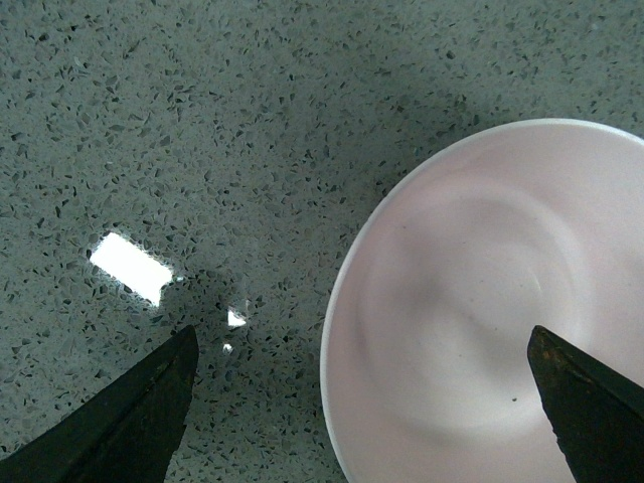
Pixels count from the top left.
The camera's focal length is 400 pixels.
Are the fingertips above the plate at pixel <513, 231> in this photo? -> No.
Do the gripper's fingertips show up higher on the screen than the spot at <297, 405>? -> Yes.
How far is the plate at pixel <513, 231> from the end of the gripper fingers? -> 7.7 cm.
